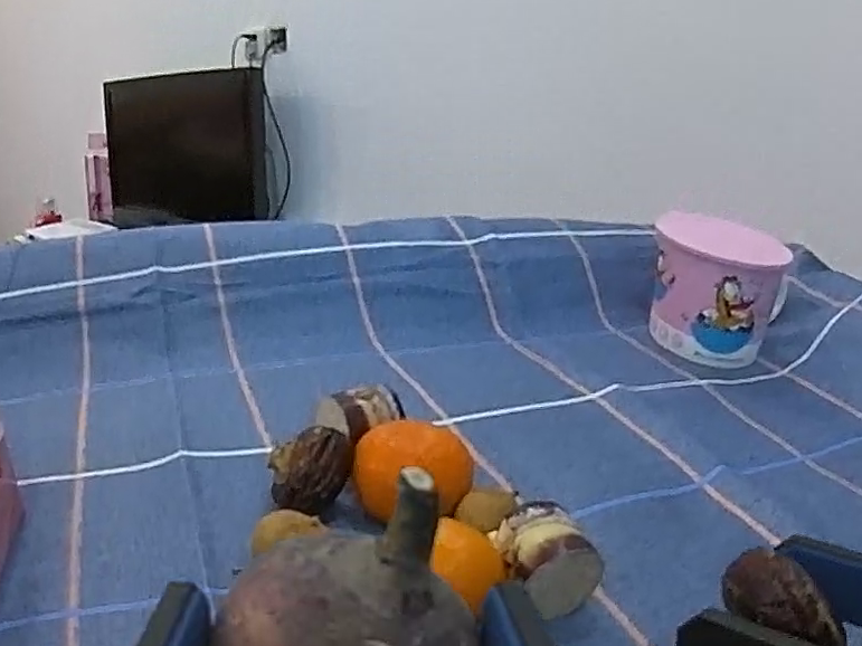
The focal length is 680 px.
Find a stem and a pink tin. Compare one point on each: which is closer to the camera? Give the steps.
Stem: at (409, 535), depth ≈ 10.8 cm
Pink tin: at (720, 273), depth ≈ 38.3 cm
Depths: 10.8 < 38.3
Closer: stem
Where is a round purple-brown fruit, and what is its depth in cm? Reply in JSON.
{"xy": [769, 590], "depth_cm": 12.4}
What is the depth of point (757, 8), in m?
0.787
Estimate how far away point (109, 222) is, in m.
2.179
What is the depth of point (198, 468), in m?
0.296
